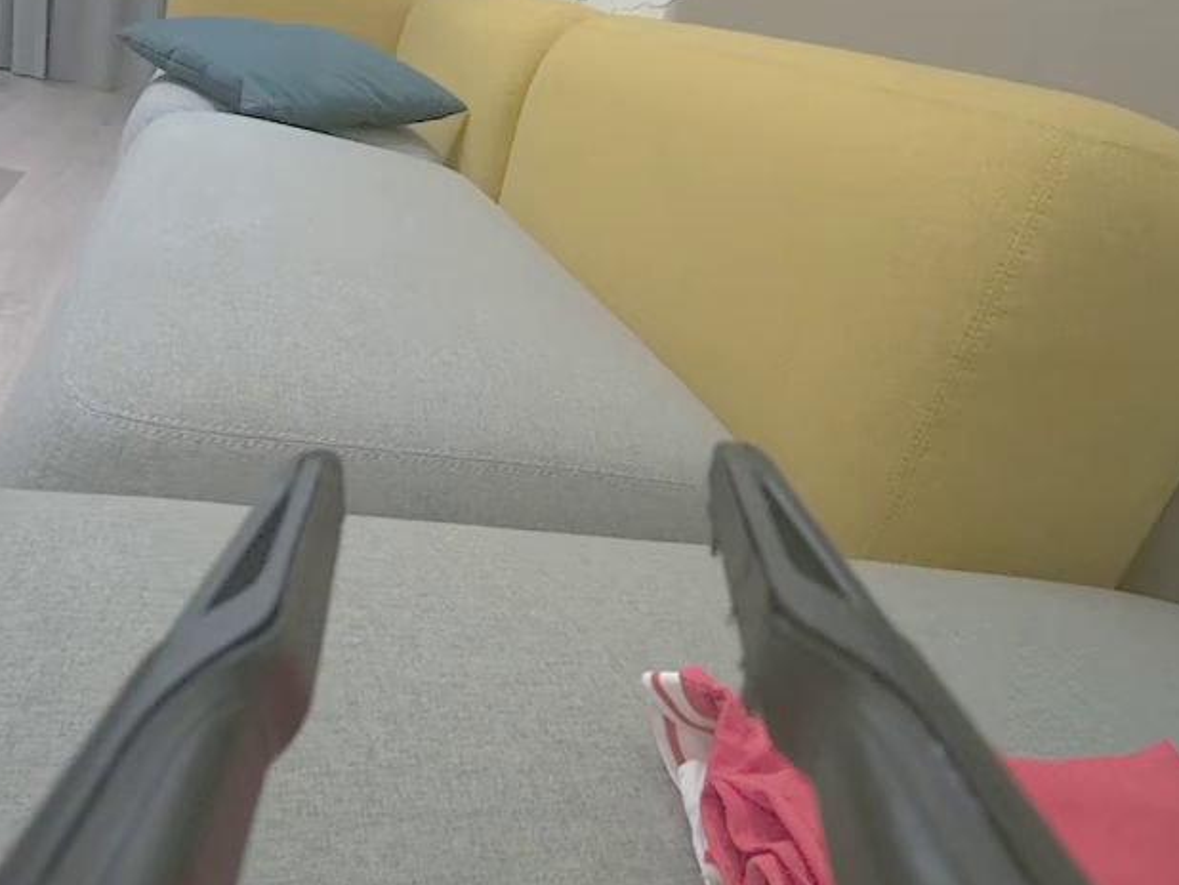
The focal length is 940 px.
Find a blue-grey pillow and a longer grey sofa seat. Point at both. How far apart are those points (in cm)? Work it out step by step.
Blue-grey pillow: pixel (289, 71), depth ≈ 161.0 cm
Longer grey sofa seat: pixel (329, 298), depth ≈ 75.0 cm
Difference in the image plane ≈ 54.4 cm
Depth difference = 161.0 - 75.0 = 86.0 cm
Total distance = √(difference in the image plane² + depth difference²) = √(54.4² + 86.0²) = 101.8 cm
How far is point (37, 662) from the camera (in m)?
0.305
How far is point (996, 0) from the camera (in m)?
1.078
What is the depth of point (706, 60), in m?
1.092
